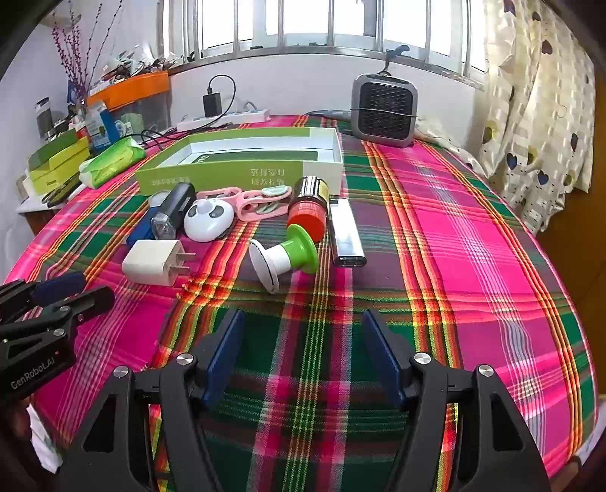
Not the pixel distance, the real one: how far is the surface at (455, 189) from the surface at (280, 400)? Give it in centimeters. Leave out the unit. 31.4
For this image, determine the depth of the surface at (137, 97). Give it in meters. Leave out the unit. 0.424
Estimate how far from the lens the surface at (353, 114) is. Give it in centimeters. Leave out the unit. 35.7
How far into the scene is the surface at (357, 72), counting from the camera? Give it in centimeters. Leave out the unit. 48.6
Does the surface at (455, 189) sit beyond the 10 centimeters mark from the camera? Yes.
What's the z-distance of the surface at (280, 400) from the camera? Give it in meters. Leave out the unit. 0.093
